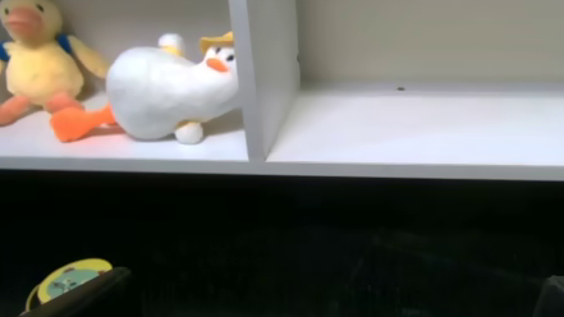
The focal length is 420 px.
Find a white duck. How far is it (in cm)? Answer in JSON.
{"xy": [170, 93], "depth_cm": 33.4}
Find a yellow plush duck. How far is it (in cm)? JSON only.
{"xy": [46, 81], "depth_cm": 40.2}
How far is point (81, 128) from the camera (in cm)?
35.8
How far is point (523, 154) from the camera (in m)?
0.316
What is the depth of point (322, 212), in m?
0.409
